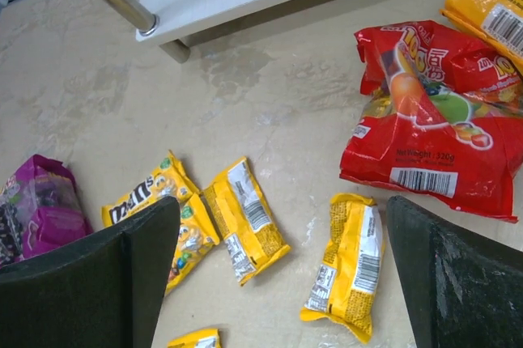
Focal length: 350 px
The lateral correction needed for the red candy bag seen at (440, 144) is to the right.
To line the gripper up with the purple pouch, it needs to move 30.0 cm left.
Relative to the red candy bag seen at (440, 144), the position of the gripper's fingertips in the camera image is lower.
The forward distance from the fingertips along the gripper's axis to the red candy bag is 8.1 cm.
